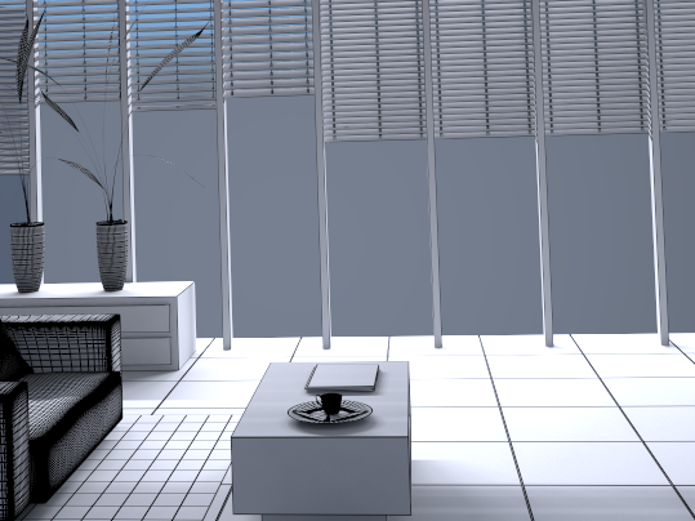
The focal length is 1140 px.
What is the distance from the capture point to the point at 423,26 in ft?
24.0

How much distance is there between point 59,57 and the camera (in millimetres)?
7595

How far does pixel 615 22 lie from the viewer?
24.2ft

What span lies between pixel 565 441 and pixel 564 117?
264 cm

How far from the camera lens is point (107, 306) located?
7.08 metres

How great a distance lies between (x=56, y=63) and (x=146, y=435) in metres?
3.02

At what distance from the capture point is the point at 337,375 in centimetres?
512

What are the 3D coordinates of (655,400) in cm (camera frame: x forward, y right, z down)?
(622, 160, 70)

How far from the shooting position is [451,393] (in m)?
6.44

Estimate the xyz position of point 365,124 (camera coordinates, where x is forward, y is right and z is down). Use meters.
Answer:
(7.56, 0.12, -0.90)

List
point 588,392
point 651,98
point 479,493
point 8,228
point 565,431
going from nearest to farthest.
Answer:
point 479,493 → point 565,431 → point 588,392 → point 651,98 → point 8,228

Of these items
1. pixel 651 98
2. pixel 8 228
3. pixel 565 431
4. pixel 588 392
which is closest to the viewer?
pixel 565 431

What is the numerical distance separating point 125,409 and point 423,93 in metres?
2.82

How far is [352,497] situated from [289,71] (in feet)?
12.7

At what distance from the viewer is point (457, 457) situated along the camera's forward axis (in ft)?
17.6

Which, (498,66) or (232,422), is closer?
(232,422)

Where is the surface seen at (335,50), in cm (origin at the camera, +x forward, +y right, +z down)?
(749, -7, -139)

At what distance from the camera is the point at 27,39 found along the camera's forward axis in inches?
281

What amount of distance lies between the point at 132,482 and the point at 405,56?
11.8 ft

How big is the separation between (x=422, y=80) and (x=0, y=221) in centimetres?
1334

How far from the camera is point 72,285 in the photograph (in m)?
7.58

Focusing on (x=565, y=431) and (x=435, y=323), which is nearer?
(x=565, y=431)

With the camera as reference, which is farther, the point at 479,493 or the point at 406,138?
the point at 406,138
